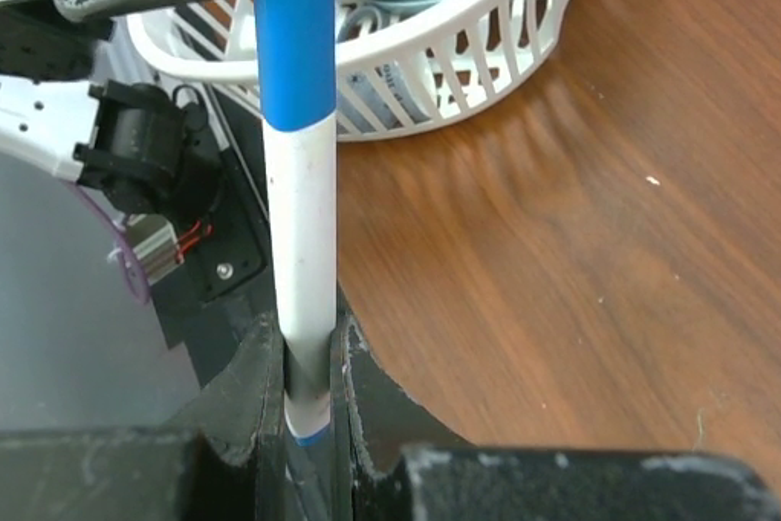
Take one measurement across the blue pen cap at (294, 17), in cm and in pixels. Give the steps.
Real size ≈ 1.2 cm
Edge pixels: (256, 18), (334, 16)
Size in the image = √((334 − 256)² + (18 − 16)²) = 78 px
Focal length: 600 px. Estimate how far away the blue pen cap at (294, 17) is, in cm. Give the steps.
Depth = focal length × real size / size in the image = 600 × 1.2 / 78 = 9.2 cm
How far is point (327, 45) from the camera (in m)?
0.097
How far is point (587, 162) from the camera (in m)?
0.422
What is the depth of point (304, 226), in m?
0.115
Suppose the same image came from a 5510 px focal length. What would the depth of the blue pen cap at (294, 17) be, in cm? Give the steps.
Depth = focal length × real size / size in the image = 5510 × 1.2 / 78 = 84.8 cm
